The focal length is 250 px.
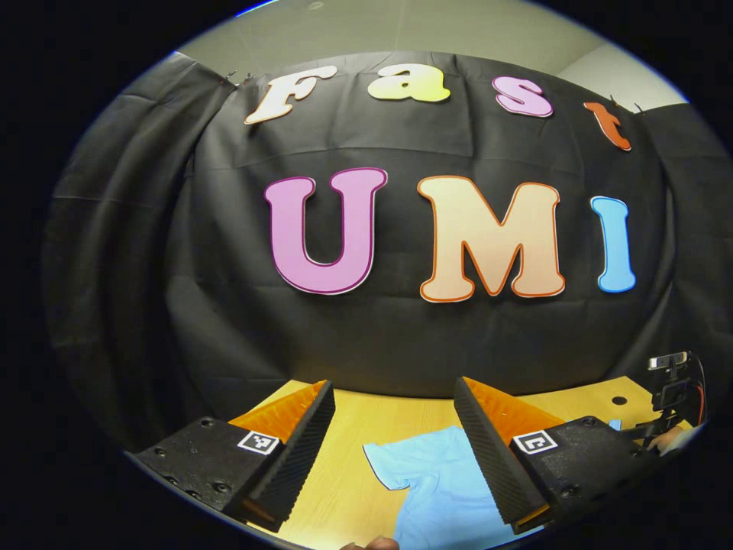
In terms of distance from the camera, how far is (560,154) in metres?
0.41

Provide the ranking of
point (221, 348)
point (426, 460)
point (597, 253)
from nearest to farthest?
point (426, 460)
point (597, 253)
point (221, 348)

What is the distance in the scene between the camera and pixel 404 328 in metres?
0.52

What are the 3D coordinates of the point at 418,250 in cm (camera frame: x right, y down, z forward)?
(10.6, -5.9, 49.3)

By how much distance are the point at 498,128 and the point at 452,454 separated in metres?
0.86

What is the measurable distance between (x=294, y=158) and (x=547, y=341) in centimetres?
83.4

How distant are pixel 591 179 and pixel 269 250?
2.838 feet

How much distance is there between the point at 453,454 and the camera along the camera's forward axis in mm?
301

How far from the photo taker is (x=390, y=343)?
0.53 metres

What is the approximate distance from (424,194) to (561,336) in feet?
1.63

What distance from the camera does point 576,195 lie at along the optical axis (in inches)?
15.62

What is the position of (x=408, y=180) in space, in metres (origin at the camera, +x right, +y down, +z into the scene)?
(0.090, -0.241, 0.504)

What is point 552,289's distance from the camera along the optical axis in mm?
419

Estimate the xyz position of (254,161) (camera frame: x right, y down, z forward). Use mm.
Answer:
(-354, -389, 617)

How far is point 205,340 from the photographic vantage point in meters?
0.61

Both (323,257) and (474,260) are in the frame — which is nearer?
(474,260)

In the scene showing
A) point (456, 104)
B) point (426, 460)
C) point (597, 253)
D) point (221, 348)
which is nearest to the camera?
point (426, 460)

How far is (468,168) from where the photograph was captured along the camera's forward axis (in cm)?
48.4

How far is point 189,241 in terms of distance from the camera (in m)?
0.62

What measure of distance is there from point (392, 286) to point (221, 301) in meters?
0.50

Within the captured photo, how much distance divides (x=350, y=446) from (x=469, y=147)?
0.80 meters

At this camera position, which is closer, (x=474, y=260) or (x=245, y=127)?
(x=474, y=260)

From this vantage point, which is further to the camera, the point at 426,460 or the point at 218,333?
the point at 218,333
